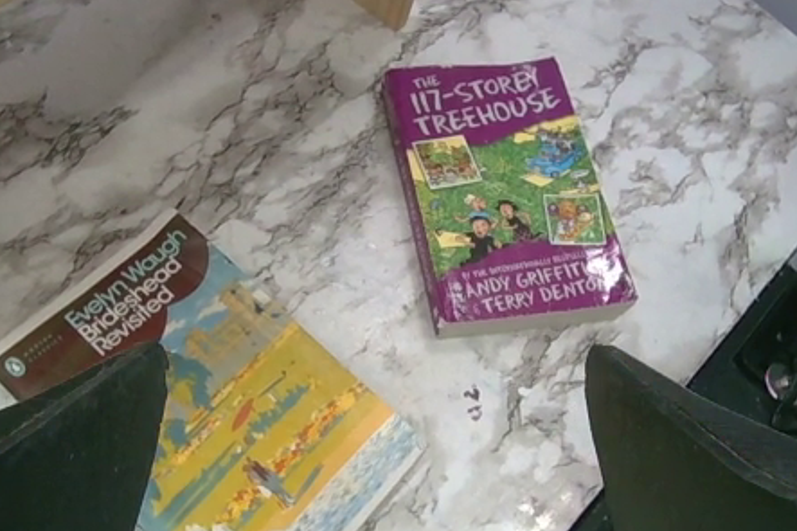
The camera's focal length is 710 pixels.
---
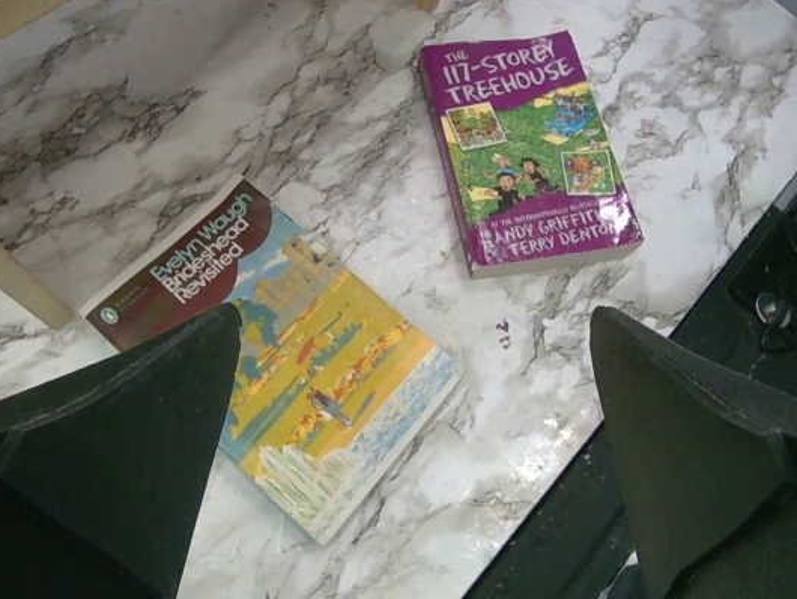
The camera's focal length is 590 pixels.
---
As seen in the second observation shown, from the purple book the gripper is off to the left.
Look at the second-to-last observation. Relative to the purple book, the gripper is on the left.
